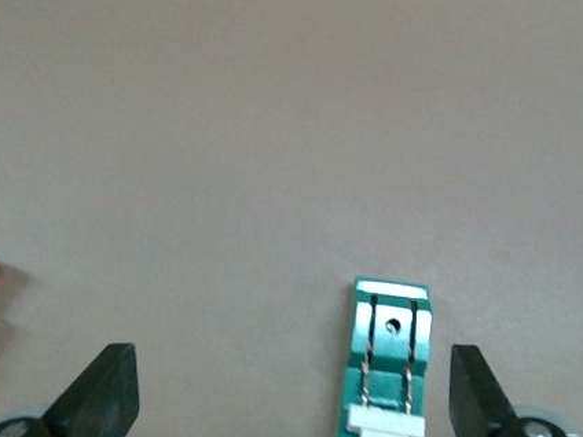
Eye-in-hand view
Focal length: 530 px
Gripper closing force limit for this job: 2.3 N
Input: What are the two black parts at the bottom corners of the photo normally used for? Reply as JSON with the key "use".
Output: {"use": "gripping and holding objects"}
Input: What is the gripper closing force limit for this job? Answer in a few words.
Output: 2.3 N
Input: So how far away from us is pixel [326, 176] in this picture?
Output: 35.5 centimeters
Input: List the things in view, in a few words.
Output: Green and white part, black gripper fingers, plain greyish surface
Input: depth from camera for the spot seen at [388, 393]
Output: 28.0 centimeters
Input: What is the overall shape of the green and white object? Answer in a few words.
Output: A long, narrow block
